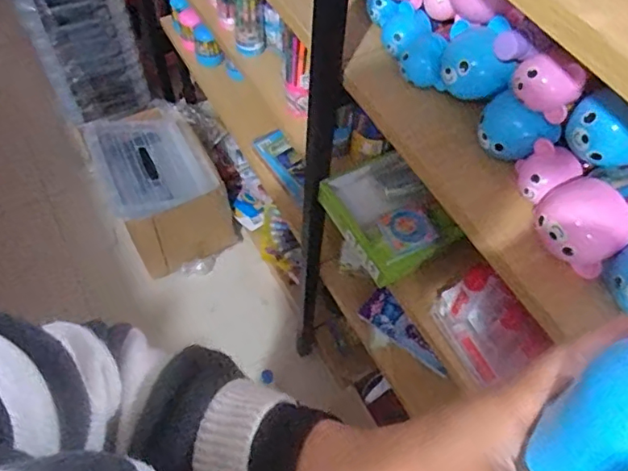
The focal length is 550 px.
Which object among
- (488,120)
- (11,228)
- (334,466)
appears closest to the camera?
(334,466)

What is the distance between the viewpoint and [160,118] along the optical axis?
1475 mm

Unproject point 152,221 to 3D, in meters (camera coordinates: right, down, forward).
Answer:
(-0.390, -0.034, 1.329)

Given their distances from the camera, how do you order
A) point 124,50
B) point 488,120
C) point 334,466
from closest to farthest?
point 334,466 → point 488,120 → point 124,50

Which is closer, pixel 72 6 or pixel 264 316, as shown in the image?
pixel 72 6

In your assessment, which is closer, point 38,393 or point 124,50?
point 38,393

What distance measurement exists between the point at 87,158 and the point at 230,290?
0.566 metres

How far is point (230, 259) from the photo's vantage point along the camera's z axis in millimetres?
1513

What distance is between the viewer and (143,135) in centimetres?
145.2

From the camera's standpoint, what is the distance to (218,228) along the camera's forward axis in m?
1.455

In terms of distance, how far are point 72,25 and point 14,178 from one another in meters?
0.687

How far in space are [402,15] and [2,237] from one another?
5.325 feet

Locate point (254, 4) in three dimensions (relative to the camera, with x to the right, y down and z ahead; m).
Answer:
(-0.102, -0.396, 0.944)

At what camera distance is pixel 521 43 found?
1.752ft

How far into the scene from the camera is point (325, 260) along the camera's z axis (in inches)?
41.68

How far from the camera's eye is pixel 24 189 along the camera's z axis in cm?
176.5

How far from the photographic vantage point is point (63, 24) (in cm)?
128.0

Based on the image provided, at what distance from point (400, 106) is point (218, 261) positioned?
3.084 feet

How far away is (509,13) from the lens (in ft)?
1.879

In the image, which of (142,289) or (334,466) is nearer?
(334,466)

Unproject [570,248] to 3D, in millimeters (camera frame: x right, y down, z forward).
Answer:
(232, 11, 499)

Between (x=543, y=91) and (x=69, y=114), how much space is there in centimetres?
133.4

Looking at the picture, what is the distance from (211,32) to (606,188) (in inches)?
39.41
